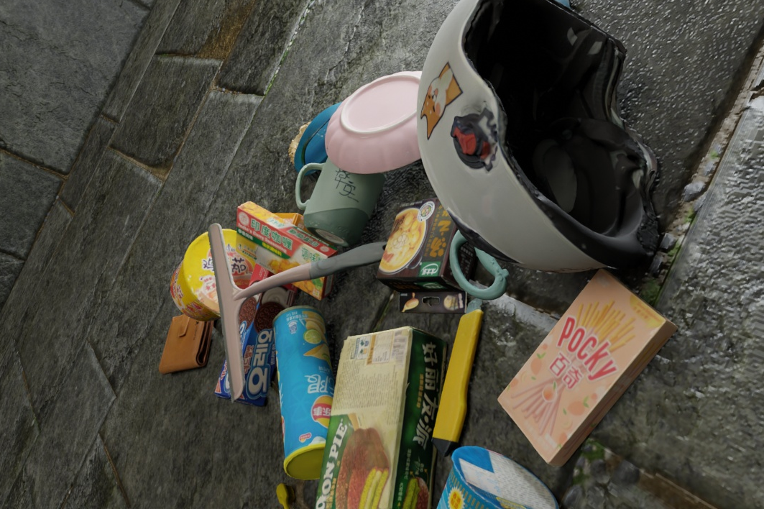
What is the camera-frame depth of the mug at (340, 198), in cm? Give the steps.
Opposite edges: (295, 185), (376, 205)
Real span across the view ≈ 11.3 cm
Span in the image = sqrt((376 - 295)^2 + (205 - 185)^2) = 83 px
Focal length ≈ 660 px
Depth = focal length * real span / span in the image = 660 * 11.3 / 83 = 89.9 cm
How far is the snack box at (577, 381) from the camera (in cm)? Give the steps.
Opposite edges: (639, 297), (525, 436)
Real span across the view ≈ 15.6 cm
Span in the image = sqrt((639 - 525)^2 + (436 - 297)^2) = 180 px
Depth = focal length * real span / span in the image = 660 * 15.6 / 180 = 57.2 cm
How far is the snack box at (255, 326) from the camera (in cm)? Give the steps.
Opposite edges: (264, 268), (227, 399)
Real span across the view ≈ 19.8 cm
Span in the image = sqrt((264 - 227)^2 + (399 - 268)^2) = 136 px
Depth = focal length * real span / span in the image = 660 * 19.8 / 136 = 96.1 cm
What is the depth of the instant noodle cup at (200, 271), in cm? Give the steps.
Opposite edges: (237, 234), (174, 303)
Real span across the view ≈ 14.7 cm
Span in the image = sqrt((237 - 174)^2 + (303 - 234)^2) = 93 px
Depth = focal length * real span / span in the image = 660 * 14.7 / 93 = 104.3 cm
